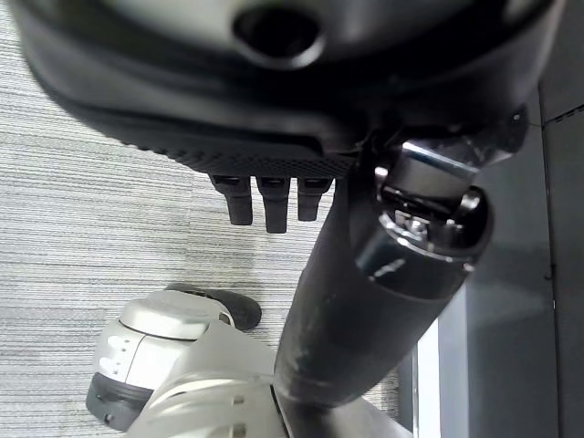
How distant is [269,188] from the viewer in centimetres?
11.9

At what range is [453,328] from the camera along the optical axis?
20.45 inches

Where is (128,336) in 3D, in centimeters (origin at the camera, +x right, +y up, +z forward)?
(-14.4, -8.7, 22.6)

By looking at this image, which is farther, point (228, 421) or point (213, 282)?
point (213, 282)

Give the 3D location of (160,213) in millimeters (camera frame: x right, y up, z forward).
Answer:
(-288, 32, 552)

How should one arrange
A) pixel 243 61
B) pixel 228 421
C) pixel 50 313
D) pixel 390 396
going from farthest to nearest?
pixel 390 396
pixel 50 313
pixel 228 421
pixel 243 61

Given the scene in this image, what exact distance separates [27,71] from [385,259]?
2.512 feet

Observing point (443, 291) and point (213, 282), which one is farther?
point (213, 282)

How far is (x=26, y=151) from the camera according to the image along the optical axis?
50.0 cm

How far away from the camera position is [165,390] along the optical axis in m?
0.142

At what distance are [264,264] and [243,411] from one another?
493mm

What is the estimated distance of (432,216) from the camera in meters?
0.068

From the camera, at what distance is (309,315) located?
88 millimetres

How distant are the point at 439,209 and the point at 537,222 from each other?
0.702m

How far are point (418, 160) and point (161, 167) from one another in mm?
598

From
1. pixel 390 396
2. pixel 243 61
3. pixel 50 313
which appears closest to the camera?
pixel 243 61

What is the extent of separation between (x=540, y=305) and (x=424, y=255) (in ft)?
2.335

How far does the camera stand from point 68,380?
1.589ft

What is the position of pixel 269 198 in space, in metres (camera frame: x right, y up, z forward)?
(-0.018, 0.015, 0.136)

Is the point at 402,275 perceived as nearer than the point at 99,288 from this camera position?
Yes

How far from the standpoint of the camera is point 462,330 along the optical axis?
1.718 ft

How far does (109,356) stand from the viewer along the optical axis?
0.221m

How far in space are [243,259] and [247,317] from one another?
4.60 inches
